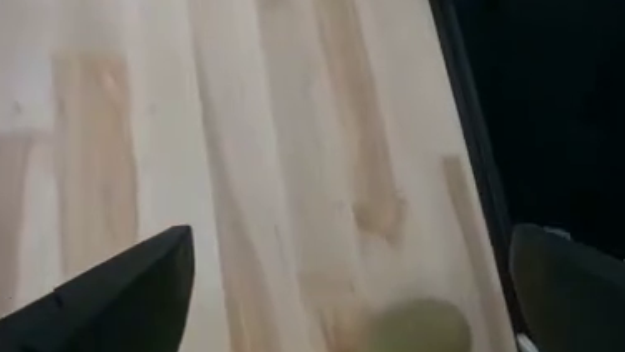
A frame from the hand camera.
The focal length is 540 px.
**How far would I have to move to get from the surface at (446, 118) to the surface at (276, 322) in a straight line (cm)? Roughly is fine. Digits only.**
19

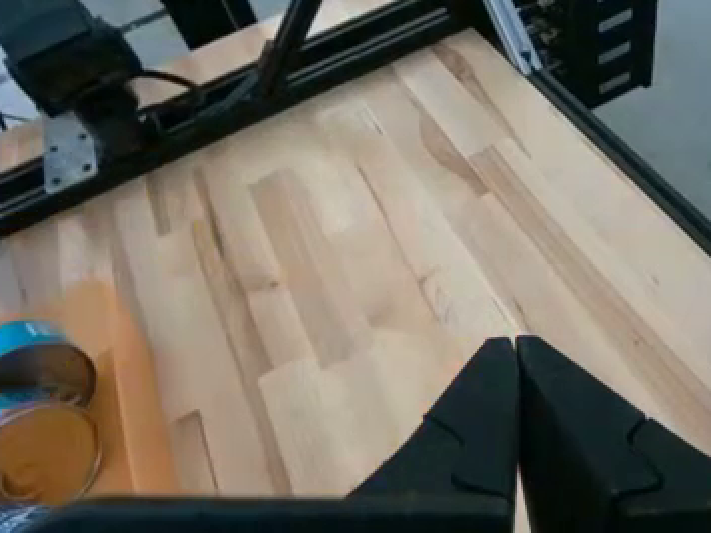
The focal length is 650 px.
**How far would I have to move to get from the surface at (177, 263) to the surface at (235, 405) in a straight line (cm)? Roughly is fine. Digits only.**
16

